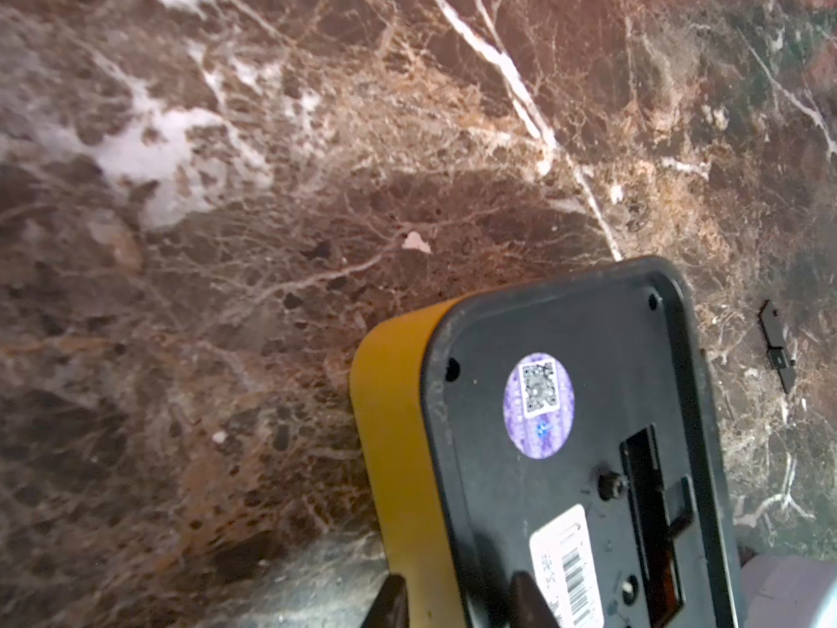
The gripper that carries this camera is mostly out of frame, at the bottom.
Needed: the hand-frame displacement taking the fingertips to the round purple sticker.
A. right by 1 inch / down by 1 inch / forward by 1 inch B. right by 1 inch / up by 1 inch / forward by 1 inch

B. right by 1 inch / up by 1 inch / forward by 1 inch

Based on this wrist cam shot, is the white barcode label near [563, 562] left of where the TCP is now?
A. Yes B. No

B. No

